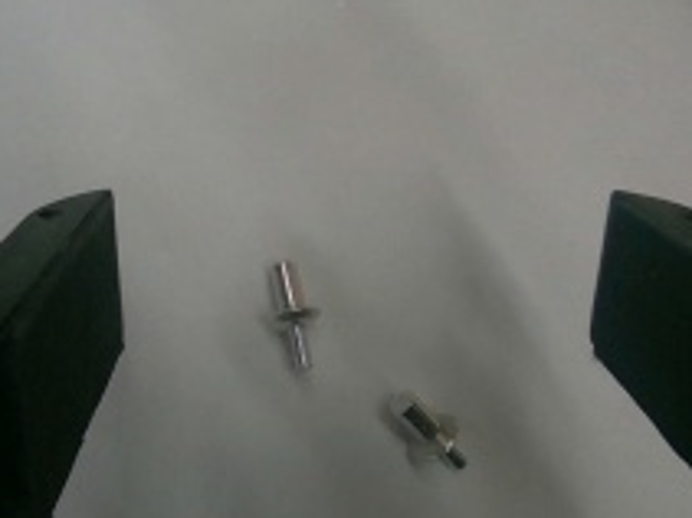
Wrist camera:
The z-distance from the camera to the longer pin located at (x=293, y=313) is 129 mm.
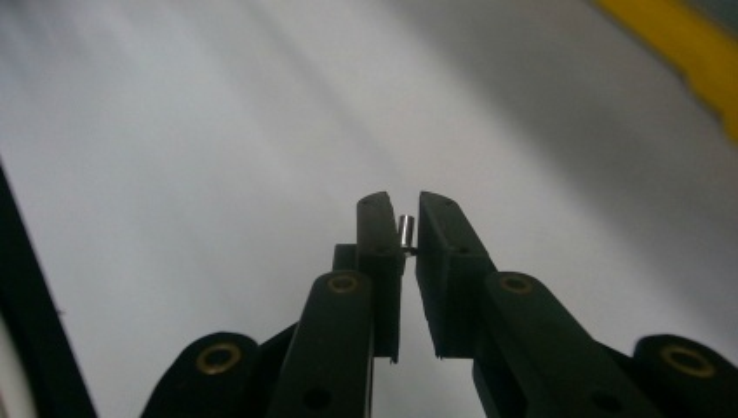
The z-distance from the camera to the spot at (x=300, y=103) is 221 mm.
